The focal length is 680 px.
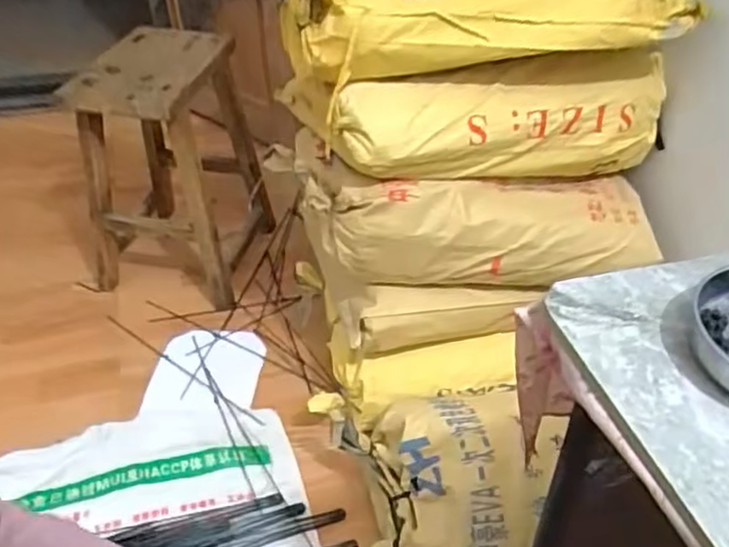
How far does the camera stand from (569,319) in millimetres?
470

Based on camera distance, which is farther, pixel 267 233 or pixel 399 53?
pixel 267 233

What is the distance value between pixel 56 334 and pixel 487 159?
1109 mm

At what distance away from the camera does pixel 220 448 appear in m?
1.351

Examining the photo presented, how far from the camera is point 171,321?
1709 millimetres

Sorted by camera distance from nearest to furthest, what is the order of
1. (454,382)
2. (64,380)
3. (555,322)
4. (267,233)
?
(555,322), (454,382), (64,380), (267,233)

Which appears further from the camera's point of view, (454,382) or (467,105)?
(454,382)

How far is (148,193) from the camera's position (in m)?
2.089

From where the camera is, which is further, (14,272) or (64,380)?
(14,272)

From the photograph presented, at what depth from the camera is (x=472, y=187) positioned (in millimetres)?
1188

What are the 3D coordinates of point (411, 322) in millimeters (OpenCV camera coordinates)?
(88, 91, 1245)

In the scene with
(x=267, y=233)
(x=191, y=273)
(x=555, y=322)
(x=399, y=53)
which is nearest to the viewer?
(x=555, y=322)

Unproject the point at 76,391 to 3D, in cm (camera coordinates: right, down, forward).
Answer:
(-63.3, 26.4, 155.0)

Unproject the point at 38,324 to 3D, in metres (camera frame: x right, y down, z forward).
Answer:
(-0.776, 0.128, 1.706)

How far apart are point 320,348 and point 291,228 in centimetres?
72.7

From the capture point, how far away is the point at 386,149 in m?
1.078

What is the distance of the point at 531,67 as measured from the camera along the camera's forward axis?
116.8 cm

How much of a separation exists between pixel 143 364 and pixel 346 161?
72.0cm

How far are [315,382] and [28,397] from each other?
632 mm

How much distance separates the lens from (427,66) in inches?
43.36

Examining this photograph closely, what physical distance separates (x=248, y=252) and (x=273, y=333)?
40.8 centimetres

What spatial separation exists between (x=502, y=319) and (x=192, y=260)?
91.7 centimetres

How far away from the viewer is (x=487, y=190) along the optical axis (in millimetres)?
1200
